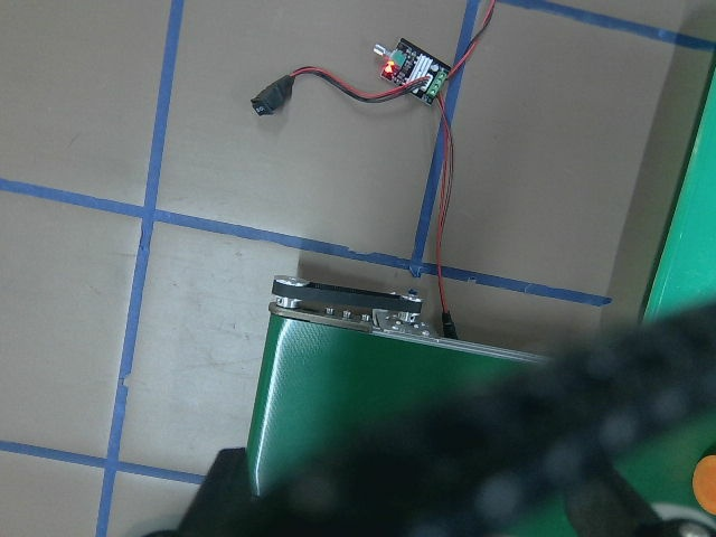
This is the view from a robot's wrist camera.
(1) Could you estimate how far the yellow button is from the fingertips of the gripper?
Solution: 398 millimetres
